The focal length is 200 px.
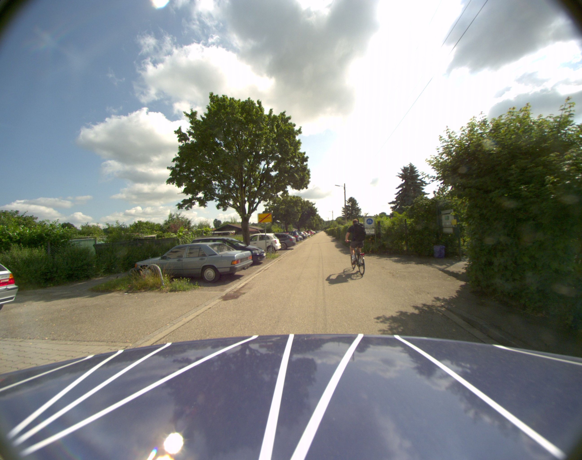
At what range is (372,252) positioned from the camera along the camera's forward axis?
1175 centimetres

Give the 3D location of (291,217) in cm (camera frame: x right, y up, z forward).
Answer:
(-6, 200, 2761)

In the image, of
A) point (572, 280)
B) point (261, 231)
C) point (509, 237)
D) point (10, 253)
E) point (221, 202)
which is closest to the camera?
point (572, 280)

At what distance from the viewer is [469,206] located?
3862 millimetres

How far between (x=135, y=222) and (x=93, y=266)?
44320 mm

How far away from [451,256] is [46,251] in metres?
16.3

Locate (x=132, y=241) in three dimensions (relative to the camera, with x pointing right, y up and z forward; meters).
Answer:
(-9.11, -0.52, 11.64)

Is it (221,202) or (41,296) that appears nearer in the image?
(41,296)

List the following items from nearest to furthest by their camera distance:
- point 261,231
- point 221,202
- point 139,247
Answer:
point 139,247 < point 221,202 < point 261,231

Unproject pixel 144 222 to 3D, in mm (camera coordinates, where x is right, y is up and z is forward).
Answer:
(-32175, 2208, 44628)

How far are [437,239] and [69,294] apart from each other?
14.1 metres

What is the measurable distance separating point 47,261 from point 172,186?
597 cm

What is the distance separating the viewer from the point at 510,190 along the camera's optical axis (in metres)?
3.11

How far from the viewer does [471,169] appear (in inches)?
161

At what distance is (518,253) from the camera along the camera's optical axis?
132 inches

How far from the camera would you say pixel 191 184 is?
11863 mm

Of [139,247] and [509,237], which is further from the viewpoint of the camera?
[139,247]

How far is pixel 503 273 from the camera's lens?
11.8ft

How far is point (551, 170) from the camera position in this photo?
295 centimetres

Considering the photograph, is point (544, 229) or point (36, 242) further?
point (36, 242)

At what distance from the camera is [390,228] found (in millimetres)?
11304

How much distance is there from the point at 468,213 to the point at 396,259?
6.32 m

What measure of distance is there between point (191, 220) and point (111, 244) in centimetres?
2002
